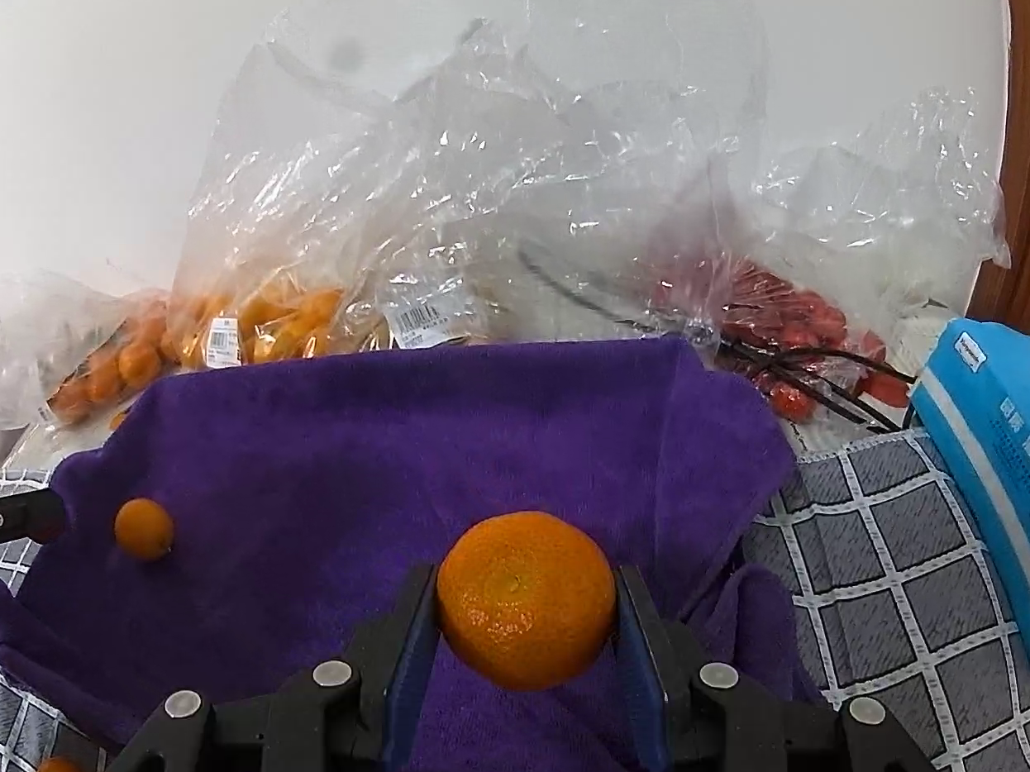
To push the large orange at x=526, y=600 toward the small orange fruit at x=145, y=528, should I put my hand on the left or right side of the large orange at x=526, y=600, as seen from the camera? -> Right
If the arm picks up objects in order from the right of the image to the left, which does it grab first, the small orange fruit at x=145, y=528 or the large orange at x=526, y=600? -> The large orange
